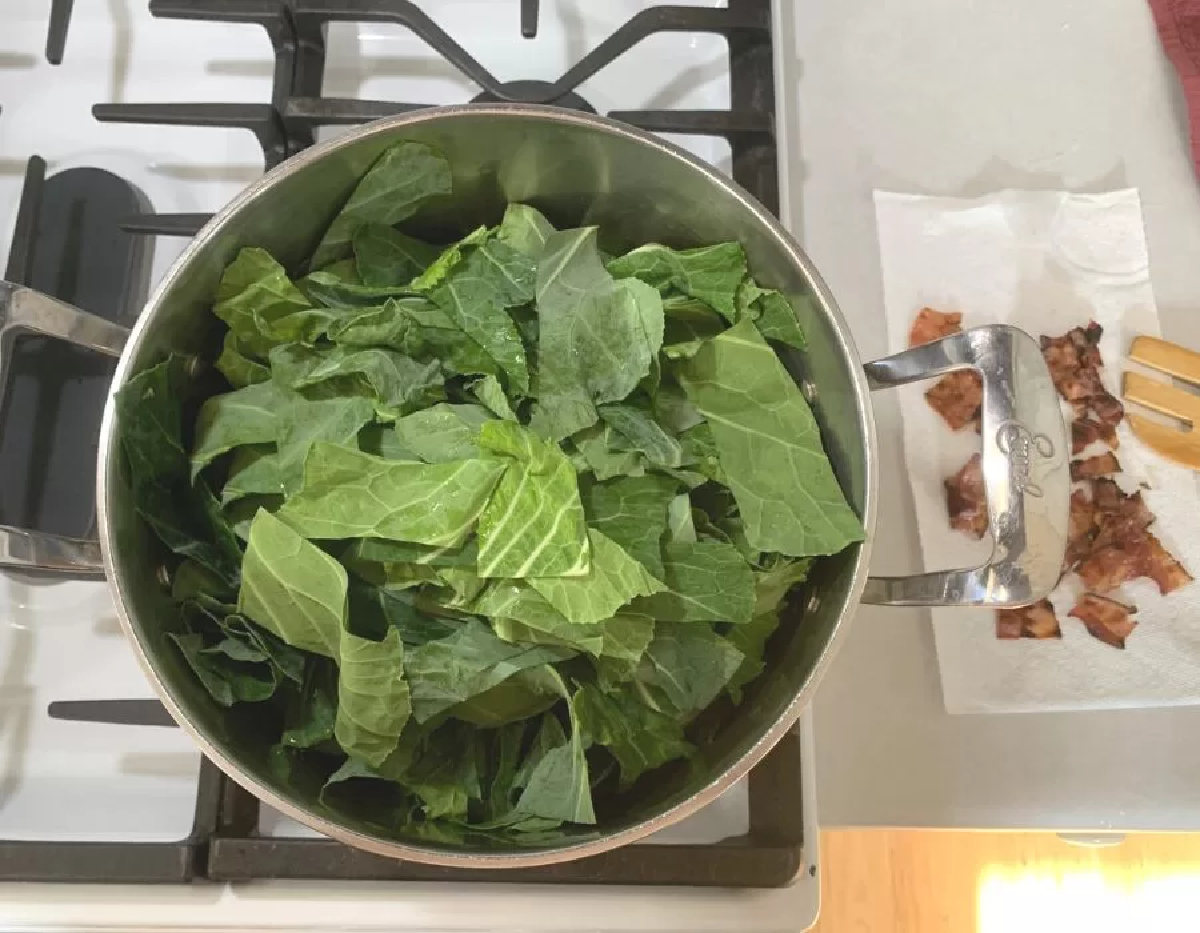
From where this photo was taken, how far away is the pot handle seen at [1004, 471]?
0.503 meters

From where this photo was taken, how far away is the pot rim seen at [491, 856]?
0.489 meters

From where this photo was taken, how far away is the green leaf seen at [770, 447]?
0.543 meters

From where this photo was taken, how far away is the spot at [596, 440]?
0.542 meters

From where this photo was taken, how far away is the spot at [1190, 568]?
0.699 meters

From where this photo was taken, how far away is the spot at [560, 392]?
0.546 meters

